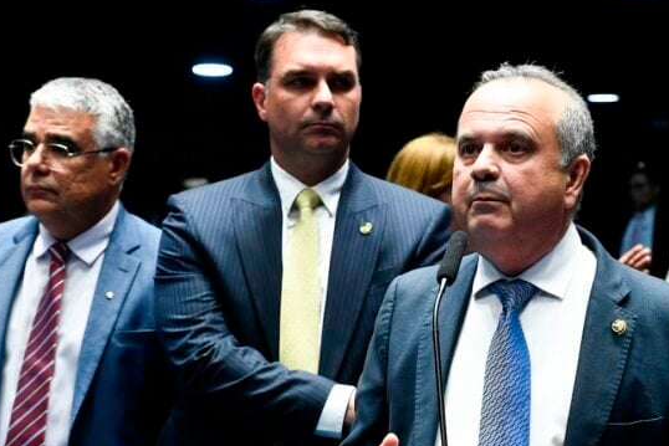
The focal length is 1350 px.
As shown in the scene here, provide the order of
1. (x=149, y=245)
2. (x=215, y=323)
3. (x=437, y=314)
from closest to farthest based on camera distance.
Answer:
(x=437, y=314)
(x=215, y=323)
(x=149, y=245)

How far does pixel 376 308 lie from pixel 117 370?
0.60m

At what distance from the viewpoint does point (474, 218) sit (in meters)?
1.90

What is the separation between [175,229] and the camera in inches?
102

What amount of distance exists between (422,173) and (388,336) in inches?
53.6

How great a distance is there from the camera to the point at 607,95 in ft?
26.5

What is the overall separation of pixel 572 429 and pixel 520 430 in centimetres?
7

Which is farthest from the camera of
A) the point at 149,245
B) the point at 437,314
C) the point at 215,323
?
the point at 149,245

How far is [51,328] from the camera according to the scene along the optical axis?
9.16 feet

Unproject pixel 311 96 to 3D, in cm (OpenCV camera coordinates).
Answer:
(-4, -24, 257)

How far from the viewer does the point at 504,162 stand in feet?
6.29

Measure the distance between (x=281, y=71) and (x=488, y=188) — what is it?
816 mm

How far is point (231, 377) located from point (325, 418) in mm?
182

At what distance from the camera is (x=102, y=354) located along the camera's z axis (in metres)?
2.73

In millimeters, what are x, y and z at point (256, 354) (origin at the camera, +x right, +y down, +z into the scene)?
(-138, 235, 2397)

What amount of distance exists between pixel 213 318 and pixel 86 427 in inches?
16.9

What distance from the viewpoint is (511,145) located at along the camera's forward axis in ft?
6.35

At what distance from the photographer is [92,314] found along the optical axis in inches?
109

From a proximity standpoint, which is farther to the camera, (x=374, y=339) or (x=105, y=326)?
(x=105, y=326)

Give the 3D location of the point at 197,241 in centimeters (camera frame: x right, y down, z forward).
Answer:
(-26, 4, 254)

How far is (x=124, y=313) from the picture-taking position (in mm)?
2782

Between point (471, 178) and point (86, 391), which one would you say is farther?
point (86, 391)

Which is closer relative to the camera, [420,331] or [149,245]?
[420,331]
